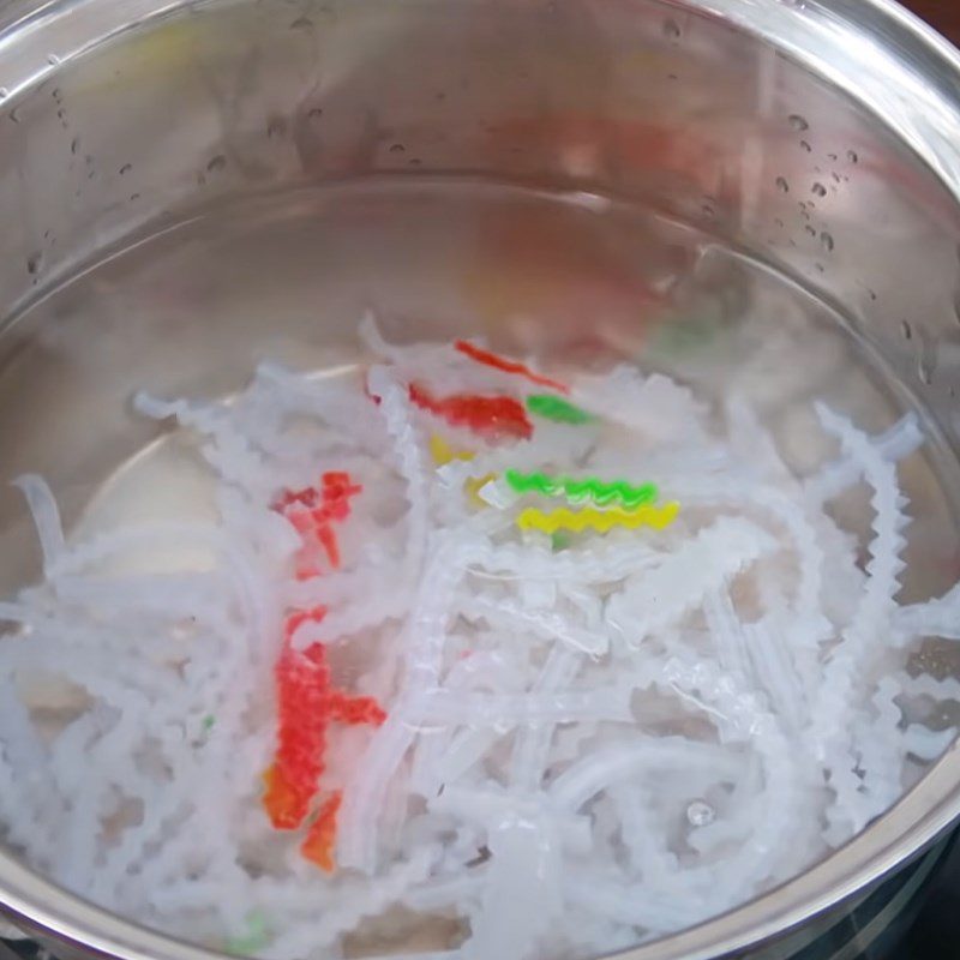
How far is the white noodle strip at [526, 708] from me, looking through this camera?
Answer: Maybe 44.3 centimeters.
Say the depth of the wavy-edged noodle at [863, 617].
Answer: 44.6 centimeters from the camera.
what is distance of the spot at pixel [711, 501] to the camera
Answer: The camera is 47.0 centimeters from the spot at pixel [711, 501].
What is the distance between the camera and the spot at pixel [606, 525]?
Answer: 46.8 centimeters.
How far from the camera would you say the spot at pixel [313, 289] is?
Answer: It's 50.0 centimeters away.
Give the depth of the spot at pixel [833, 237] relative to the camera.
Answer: 46.9 centimeters, roughly.
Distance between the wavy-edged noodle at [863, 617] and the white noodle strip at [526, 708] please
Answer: It comes to 7.4 centimeters.
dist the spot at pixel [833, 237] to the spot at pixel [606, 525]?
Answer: I'd say 8.2 centimeters.
